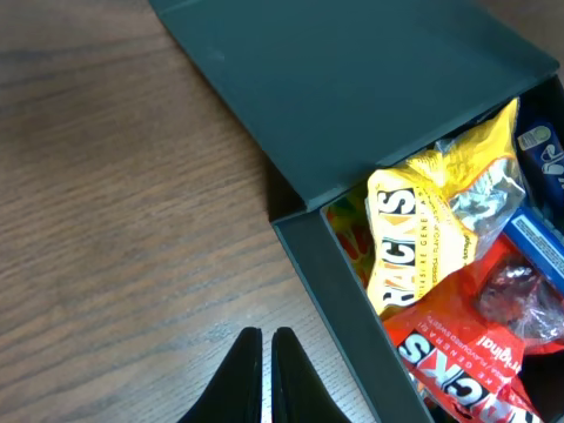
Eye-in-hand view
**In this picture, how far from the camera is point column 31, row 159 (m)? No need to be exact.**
I'd say 0.23 m.

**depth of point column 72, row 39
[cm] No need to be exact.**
Estimated at 24 cm.

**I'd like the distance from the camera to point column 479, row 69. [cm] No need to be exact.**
About 25 cm.

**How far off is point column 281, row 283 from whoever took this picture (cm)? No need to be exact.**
Around 27 cm.

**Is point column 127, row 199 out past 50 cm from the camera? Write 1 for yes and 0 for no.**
0

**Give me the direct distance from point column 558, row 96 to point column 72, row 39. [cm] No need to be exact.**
The distance is about 32 cm.

